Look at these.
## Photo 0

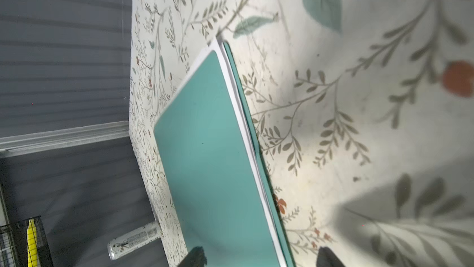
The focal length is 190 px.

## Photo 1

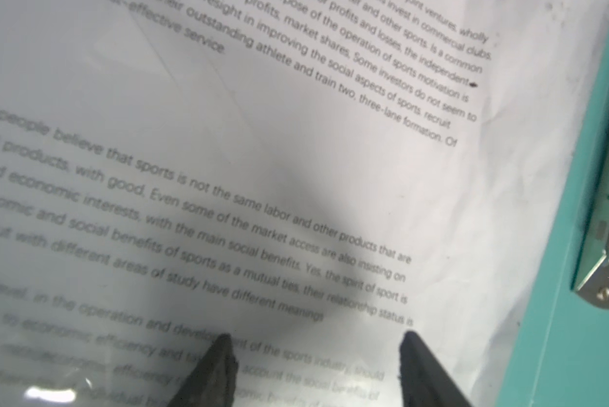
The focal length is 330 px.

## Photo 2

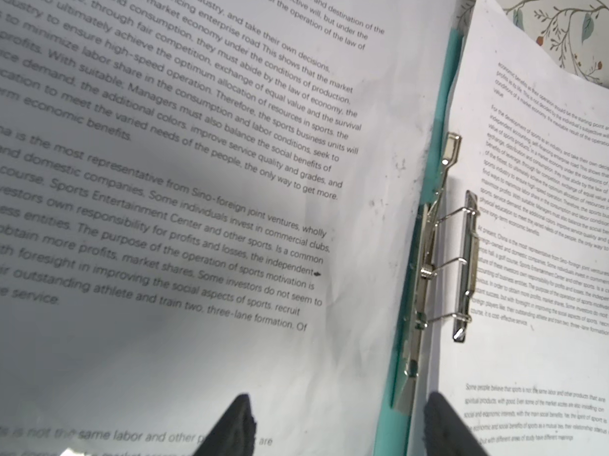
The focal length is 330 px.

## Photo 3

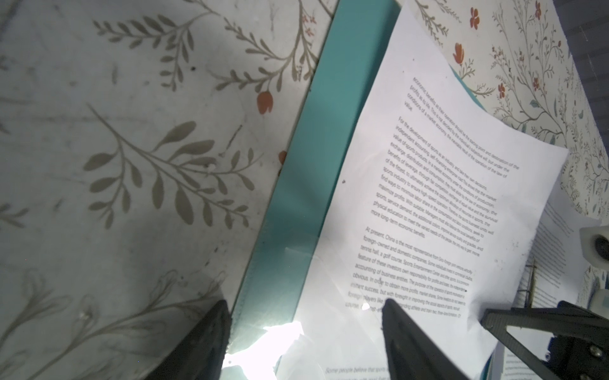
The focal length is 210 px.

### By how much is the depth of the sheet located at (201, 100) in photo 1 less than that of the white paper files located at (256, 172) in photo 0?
4.5 centimeters.

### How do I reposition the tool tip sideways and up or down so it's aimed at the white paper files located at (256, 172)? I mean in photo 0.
Left: 0.2 centimeters and up: 1.0 centimeters.

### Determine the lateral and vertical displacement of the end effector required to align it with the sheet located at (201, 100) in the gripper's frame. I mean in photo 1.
Left: 3.2 centimeters and up: 6.0 centimeters.

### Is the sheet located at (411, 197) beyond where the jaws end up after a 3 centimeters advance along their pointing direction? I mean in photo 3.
Yes.

